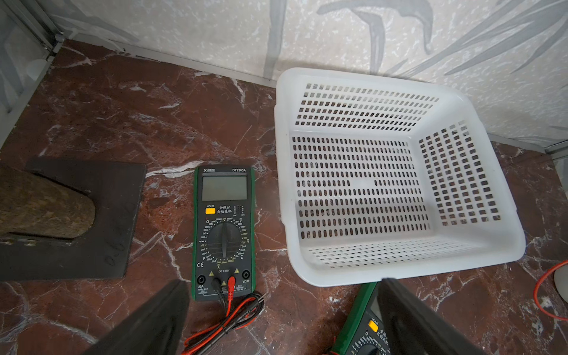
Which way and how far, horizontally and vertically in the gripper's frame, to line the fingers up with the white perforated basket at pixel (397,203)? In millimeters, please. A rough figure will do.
212 mm to the right, then 120 mm down.
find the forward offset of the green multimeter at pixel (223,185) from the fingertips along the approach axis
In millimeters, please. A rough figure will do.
Roughly 193 mm.
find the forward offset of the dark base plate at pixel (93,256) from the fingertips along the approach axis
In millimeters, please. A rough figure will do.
Roughly 119 mm.
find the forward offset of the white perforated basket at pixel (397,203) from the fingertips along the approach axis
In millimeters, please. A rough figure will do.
Roughly 244 mm.
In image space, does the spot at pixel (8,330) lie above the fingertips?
No.
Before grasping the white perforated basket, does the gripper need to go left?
No.
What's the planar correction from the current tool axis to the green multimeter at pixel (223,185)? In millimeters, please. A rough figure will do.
86 mm to the left, then 55 mm down.
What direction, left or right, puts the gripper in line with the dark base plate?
Left.
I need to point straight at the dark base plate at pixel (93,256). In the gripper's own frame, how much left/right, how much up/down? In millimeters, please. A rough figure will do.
238 mm to the left, then 110 mm down.
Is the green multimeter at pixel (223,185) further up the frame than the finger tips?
Yes.
